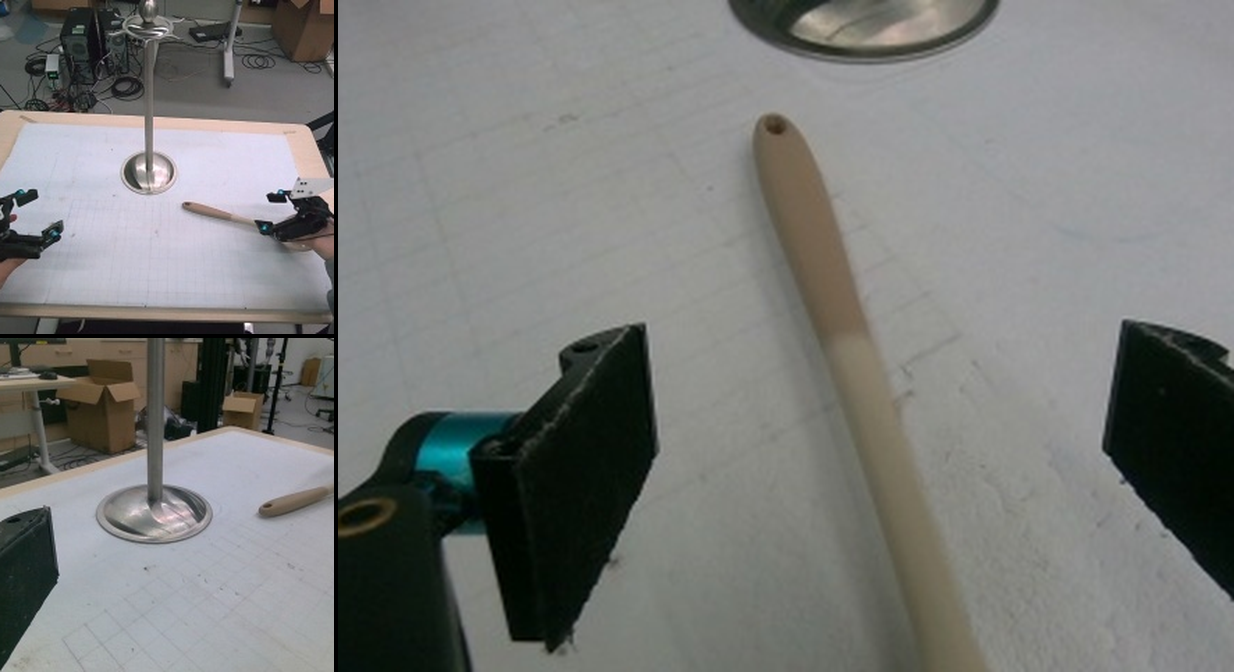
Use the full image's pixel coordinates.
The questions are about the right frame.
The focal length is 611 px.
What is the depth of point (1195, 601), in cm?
15.7
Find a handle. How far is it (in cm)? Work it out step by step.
Position in the image: (855, 329)
Opposite edges: (843, 404), (893, 388)
Size in the image = √((893 − 843)² + (404 − 388)²) = 52 px
True size ≈ 1.6 cm
Depth = focal length × true size / size in the image = 611 × 1.6 / 52 = 18.8 cm
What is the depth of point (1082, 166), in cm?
24.9
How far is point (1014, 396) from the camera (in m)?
0.191
